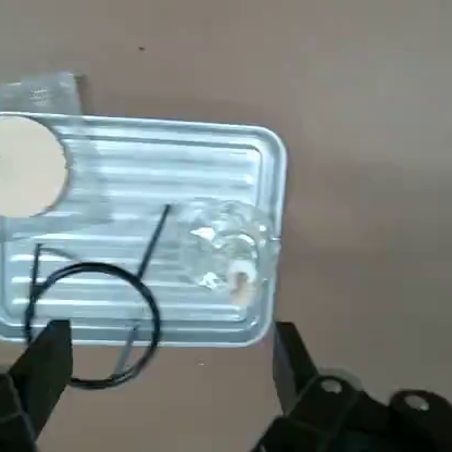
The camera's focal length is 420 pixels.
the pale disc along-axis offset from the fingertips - 192mm.
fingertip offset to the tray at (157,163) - 29mm to the left, 53mm up and 213mm forward.
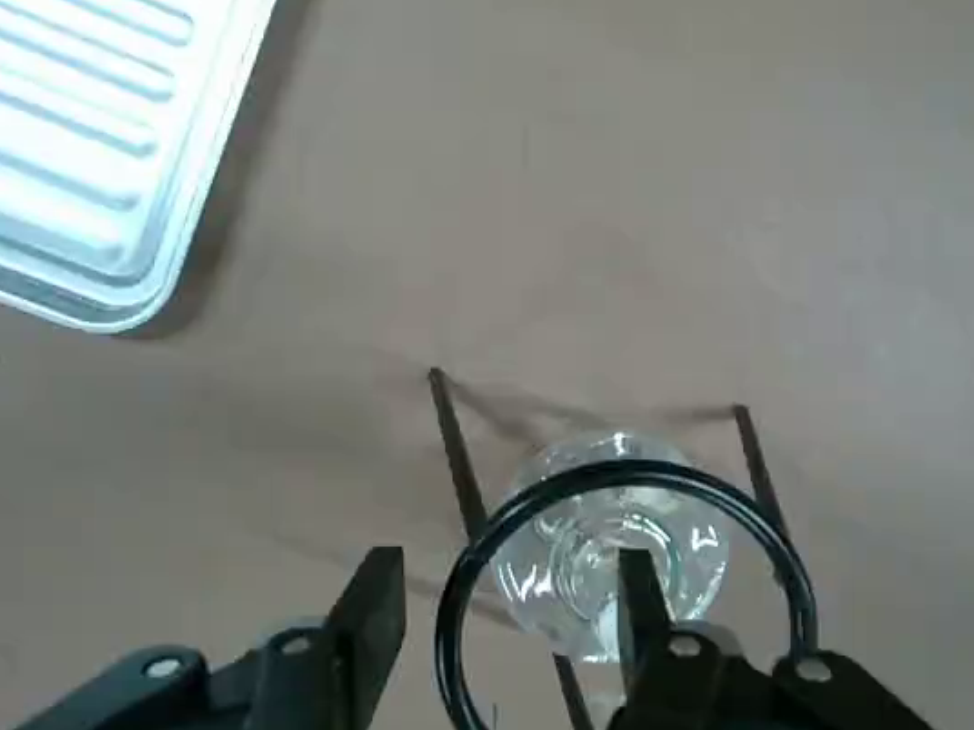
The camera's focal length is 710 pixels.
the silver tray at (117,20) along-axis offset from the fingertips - 101mm.
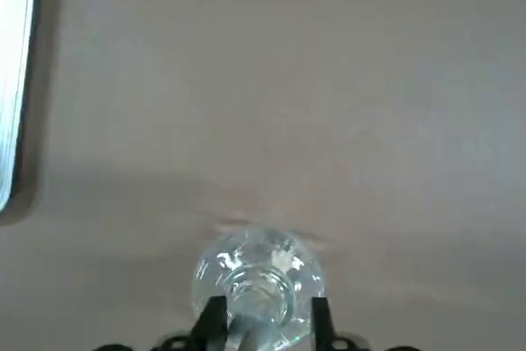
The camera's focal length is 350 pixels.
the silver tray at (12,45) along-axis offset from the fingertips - 84mm.
